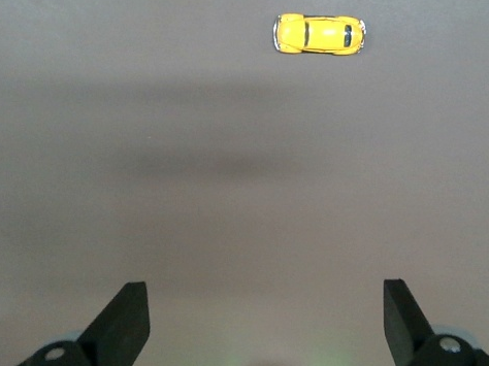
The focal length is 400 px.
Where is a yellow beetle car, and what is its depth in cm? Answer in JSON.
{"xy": [337, 35], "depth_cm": 46.7}
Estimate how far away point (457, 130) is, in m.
0.526
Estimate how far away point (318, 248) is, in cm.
57.9
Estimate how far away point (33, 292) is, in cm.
62.1
